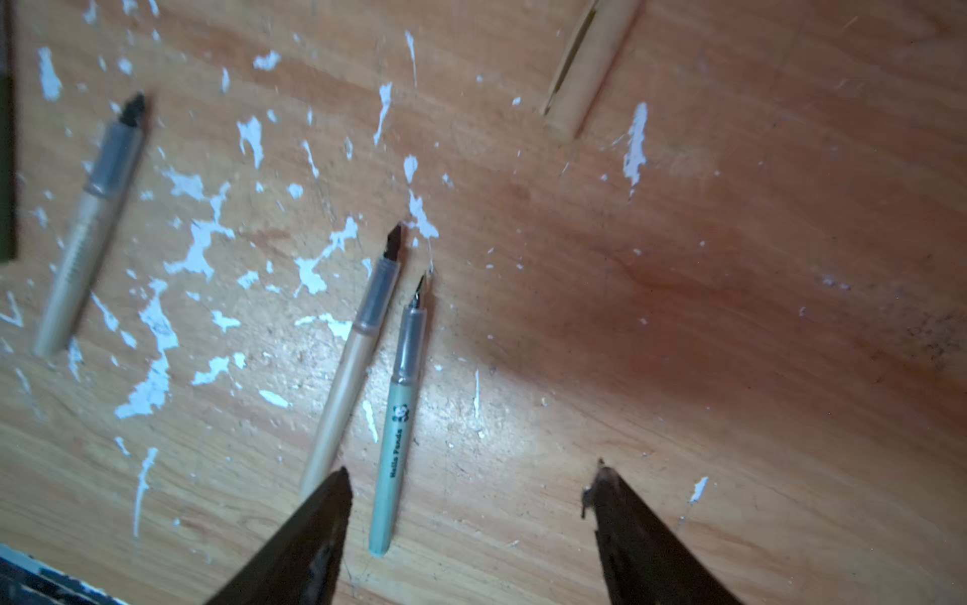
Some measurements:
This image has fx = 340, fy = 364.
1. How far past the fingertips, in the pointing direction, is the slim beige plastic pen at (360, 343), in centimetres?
Roughly 5.9 cm
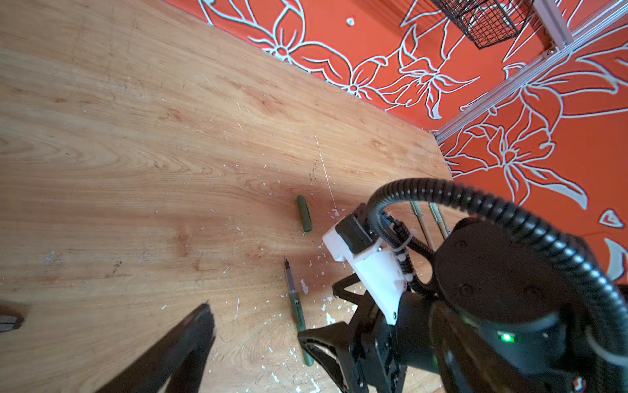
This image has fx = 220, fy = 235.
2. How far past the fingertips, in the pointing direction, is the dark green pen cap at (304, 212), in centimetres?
Roughly 24.9 cm
